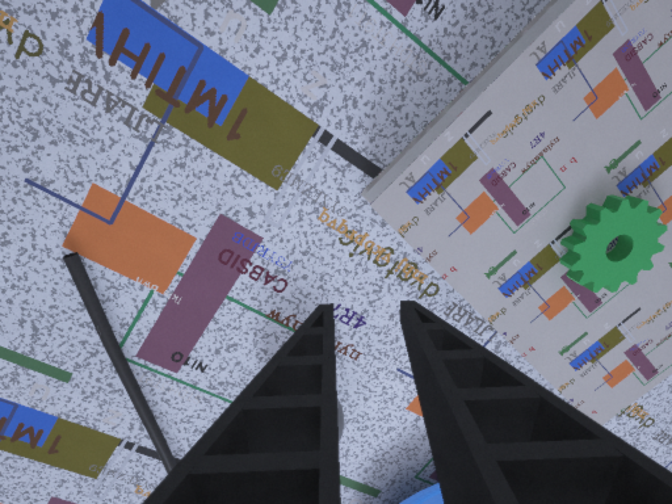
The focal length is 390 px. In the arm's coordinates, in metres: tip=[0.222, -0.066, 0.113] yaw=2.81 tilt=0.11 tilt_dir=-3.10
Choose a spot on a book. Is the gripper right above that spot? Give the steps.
Book: at (542, 179)
Spot straight below the gripper: (335, 232)
Offset right in the image ≈ 0.088 m
Offset up in the image ≈ 0.025 m
Image right, in the arm's axes = (cos(yaw), sin(yaw)) = (cos(2.81), sin(2.81)) = (-0.946, 0.326)
Image up, in the arm's axes = (-sin(yaw), cos(yaw)) = (-0.326, -0.946)
Move = offset right · image right + offset up · image up = 0.088 · (-0.946, 0.326) + 0.025 · (-0.326, -0.946) = (-0.091, 0.005) m
New position = tip + move = (0.222, -0.066) + (-0.091, 0.005) = (0.131, -0.061) m
Distance to move = √((-0.091)² + 0.005²) = 0.091 m
Lined up (within 0.02 m)? 0.091 ≥ 0.02, so no
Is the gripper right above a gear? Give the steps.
Gear: at (626, 248)
Spot straight below the gripper: (335, 232)
Offset right in the image ≈ 0.131 m
Offset up in the image ≈ -0.008 m
Image right, in the arm's axes = (cos(yaw), sin(yaw)) = (cos(2.81), sin(2.81)) = (-0.946, 0.326)
Image up, in the arm's axes = (-sin(yaw), cos(yaw)) = (-0.326, -0.946)
Move = offset right · image right + offset up · image up = 0.131 · (-0.946, 0.326) + (-0.008) · (-0.326, -0.946) = (-0.121, 0.050) m
New position = tip + move = (0.222, -0.066) + (-0.121, 0.050) = (0.101, -0.016) m
Distance to move = √((-0.121)² + 0.050²) = 0.131 m
Lined up (within 0.02 m)? 0.131 ≥ 0.02, so no
